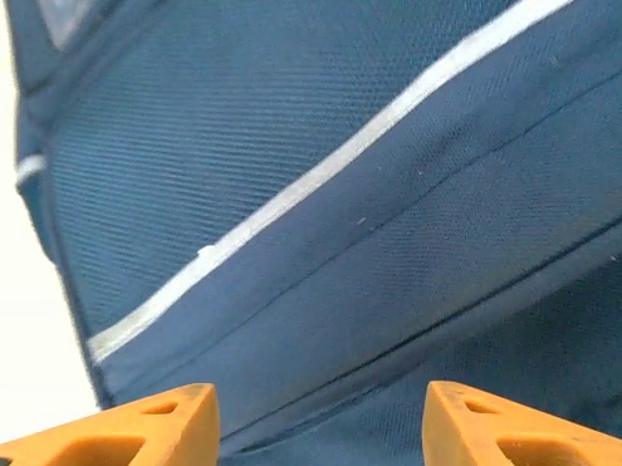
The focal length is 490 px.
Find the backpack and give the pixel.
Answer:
(297, 93)

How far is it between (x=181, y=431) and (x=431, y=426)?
45 millimetres

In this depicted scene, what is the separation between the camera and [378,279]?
0.483 ft

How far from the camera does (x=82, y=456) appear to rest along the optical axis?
73 mm

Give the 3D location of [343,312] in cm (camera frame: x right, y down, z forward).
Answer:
(1.0, 2.5, 15.2)

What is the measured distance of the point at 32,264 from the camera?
35.1 cm

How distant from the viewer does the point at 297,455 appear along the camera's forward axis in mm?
167

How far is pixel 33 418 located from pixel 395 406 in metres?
0.268

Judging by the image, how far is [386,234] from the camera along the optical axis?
14.6cm

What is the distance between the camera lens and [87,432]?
73 millimetres

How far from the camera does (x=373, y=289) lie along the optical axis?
0.486ft

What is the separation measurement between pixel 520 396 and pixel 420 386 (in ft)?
0.095

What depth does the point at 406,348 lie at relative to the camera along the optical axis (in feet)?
0.481

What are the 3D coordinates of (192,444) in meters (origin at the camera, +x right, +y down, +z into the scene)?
(-0.019, 0.034, 0.080)
